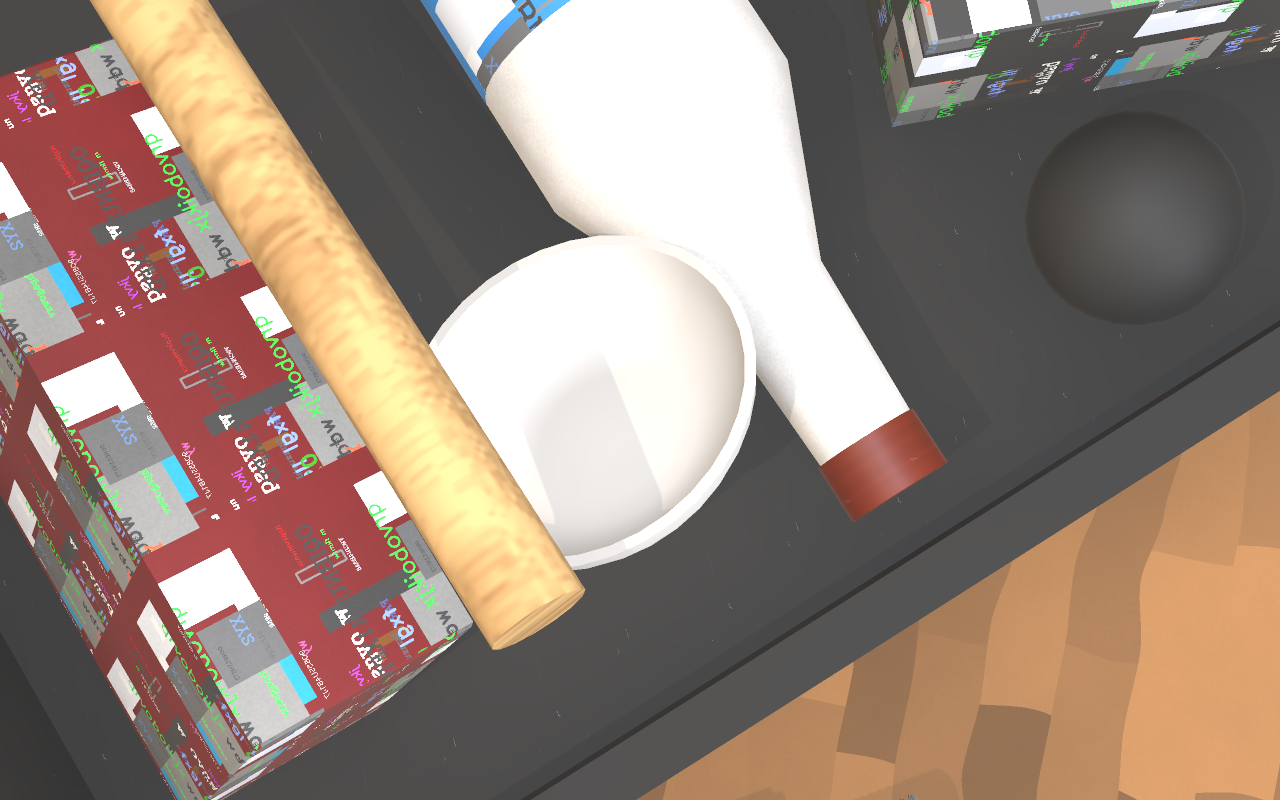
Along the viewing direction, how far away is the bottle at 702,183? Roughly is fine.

48 cm

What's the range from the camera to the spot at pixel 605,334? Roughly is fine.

51 cm

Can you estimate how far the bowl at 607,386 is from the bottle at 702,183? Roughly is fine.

6 cm

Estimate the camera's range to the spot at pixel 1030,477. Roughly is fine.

54 cm

